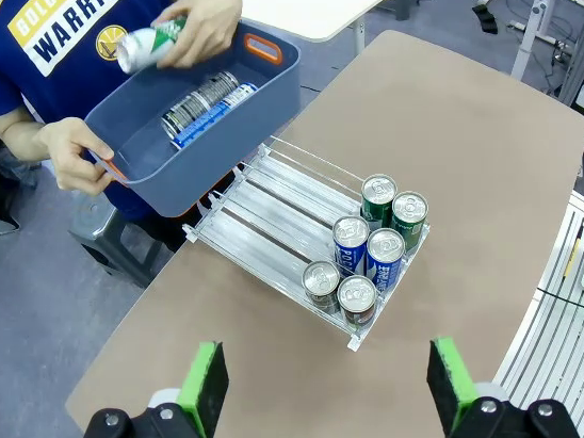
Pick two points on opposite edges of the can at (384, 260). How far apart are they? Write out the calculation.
Physical size ≈ 4.6 cm
Endpoints: (367, 260), (401, 260)
Size in pixels = 401 − 367 = 34 px
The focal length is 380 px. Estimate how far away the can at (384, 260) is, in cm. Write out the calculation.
Distance from the camera = focal length × physical size / size in pixels = 380 × 4.6 / 34 = 51.4 cm
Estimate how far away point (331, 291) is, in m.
0.512
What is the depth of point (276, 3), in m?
1.066
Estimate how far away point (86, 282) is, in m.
1.635
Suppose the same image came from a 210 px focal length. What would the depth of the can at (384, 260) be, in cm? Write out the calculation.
Distance from the camera = focal length × physical size / size in pixels = 210 × 4.6 / 34 = 28.4 cm
